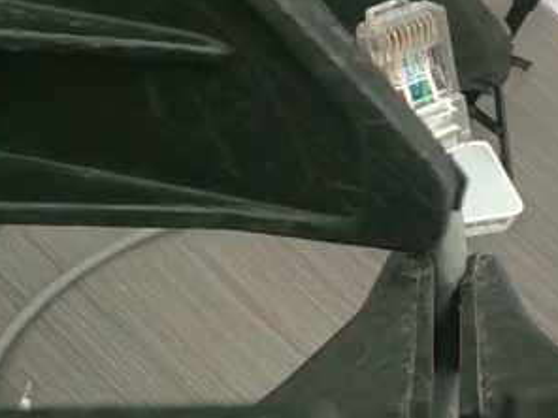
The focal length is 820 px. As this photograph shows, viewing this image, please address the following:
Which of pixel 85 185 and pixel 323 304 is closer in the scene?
pixel 85 185

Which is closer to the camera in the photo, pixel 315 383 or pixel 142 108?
pixel 315 383

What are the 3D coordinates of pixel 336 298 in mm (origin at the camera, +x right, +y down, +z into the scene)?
(38, 56, 519)

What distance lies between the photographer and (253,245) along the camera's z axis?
528mm

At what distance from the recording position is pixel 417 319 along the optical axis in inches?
4.14

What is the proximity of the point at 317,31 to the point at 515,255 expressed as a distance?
506mm

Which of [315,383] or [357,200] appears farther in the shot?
[357,200]

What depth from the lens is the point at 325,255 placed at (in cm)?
53.7

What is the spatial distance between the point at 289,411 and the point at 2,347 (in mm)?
440

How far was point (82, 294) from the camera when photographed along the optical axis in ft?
1.585

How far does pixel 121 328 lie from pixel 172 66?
38.5 cm

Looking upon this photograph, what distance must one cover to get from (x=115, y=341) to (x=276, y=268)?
0.104 metres

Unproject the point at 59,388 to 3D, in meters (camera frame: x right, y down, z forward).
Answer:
(-0.106, 0.090, 0.450)

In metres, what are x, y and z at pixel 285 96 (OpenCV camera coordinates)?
(0.001, -0.014, 0.104)

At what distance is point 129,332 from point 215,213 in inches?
14.77

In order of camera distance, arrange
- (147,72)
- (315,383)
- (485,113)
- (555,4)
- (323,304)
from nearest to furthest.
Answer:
(315,383)
(147,72)
(323,304)
(485,113)
(555,4)

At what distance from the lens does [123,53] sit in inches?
4.13

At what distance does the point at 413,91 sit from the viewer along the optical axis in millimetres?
110

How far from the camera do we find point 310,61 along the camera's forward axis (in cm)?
10.0

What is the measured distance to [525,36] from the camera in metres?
0.744

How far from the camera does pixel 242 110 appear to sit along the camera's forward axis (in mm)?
106

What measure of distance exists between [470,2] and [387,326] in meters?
0.079

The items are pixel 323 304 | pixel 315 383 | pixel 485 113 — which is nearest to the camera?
pixel 315 383
